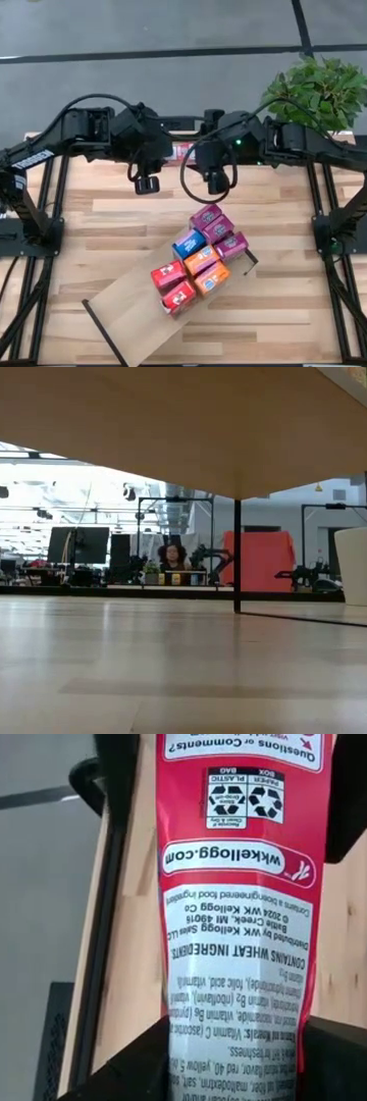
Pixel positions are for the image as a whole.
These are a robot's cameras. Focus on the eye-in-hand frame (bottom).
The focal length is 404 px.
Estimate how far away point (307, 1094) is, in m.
0.08
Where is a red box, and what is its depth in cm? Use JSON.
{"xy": [239, 921], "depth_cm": 8.3}
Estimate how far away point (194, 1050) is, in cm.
8.0
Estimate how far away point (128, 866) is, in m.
0.57
